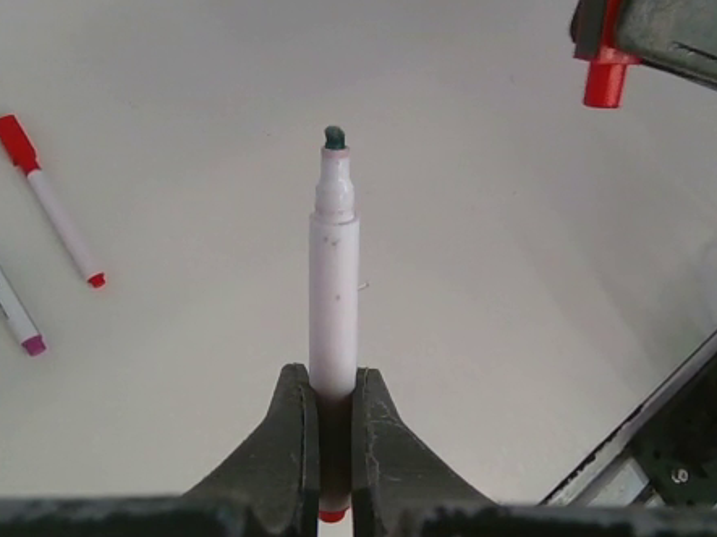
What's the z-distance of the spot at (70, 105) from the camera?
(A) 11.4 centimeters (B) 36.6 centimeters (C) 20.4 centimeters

(B)

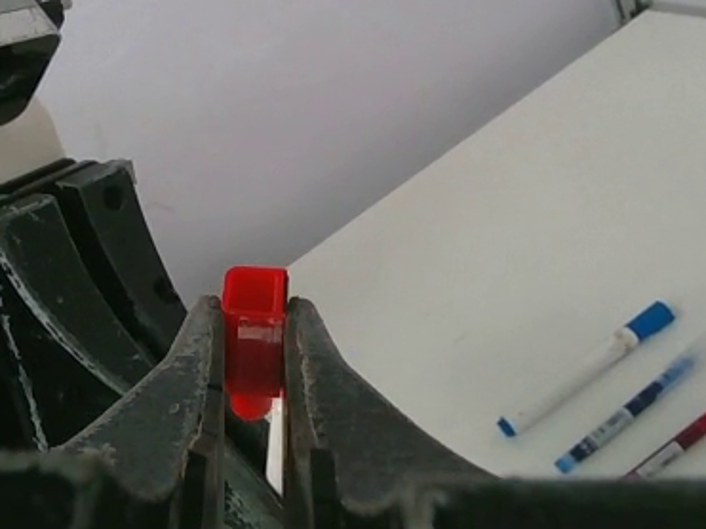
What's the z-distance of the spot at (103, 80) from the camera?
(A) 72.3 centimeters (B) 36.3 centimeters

(A)

